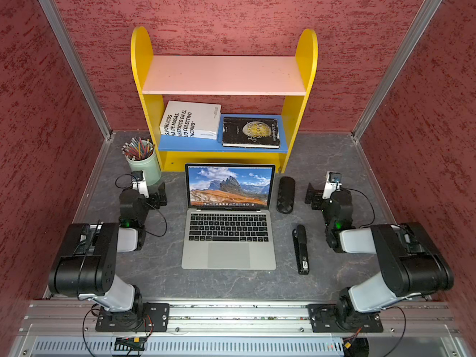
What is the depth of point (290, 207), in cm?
95.4
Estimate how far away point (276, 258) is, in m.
0.865
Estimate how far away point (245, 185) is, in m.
0.906
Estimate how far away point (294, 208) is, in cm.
97.4
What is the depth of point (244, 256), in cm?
86.4
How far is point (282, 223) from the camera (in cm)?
95.1
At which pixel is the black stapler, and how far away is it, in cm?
(303, 265), 82.1 cm
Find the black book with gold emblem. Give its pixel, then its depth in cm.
(250, 133), 100.9 cm
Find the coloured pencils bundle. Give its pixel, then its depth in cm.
(138, 149), 96.7 cm
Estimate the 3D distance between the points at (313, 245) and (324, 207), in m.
0.159
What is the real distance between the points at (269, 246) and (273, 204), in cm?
16.2
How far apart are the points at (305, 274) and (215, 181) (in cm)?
41.4
